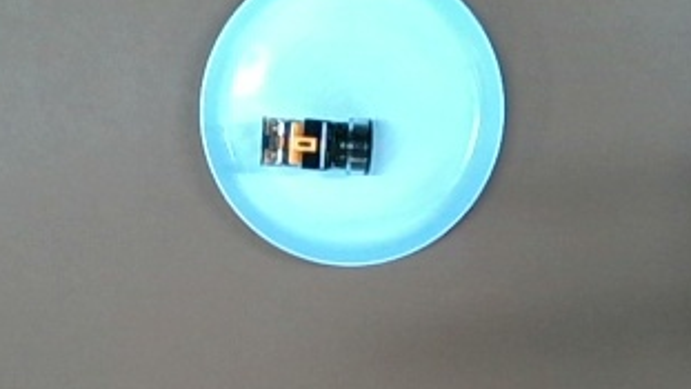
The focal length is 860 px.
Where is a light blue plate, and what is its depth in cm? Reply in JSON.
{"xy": [341, 38], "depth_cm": 52.8}
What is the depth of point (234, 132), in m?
0.539
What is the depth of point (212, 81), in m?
0.528
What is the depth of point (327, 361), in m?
0.577
